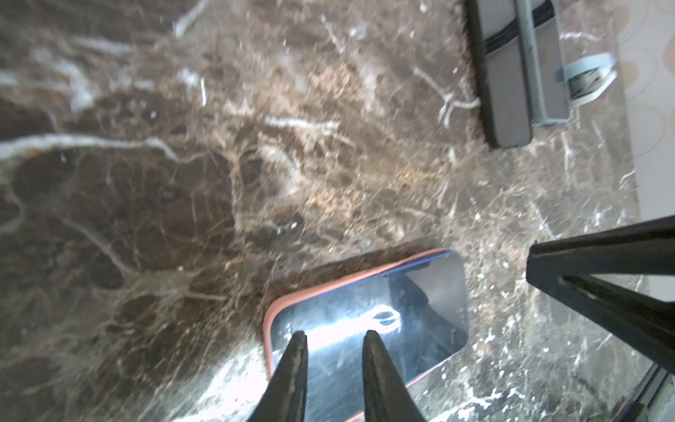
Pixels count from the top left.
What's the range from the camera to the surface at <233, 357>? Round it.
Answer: Depth: 12 cm.
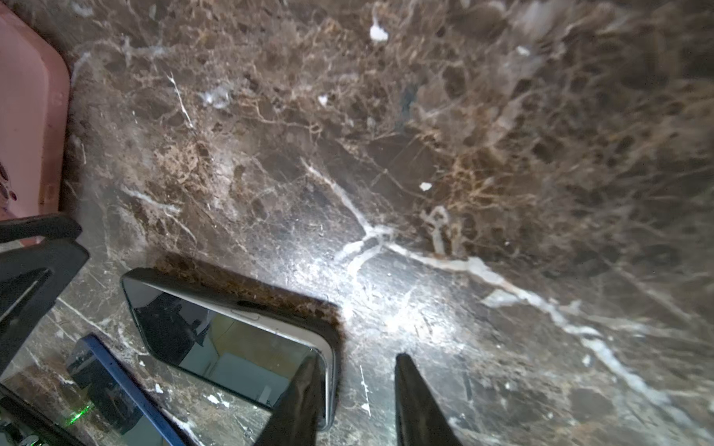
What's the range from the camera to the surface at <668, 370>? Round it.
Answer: Depth: 10 cm.
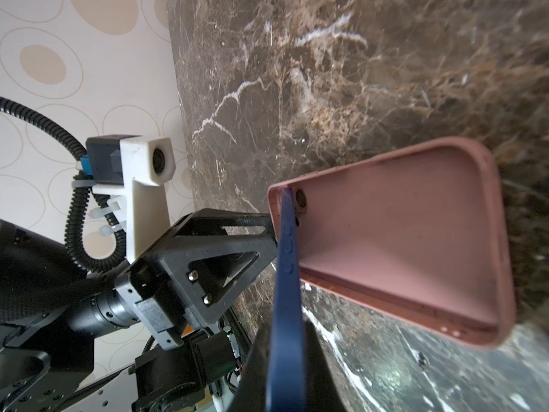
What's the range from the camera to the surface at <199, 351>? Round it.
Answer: Depth: 38 cm.
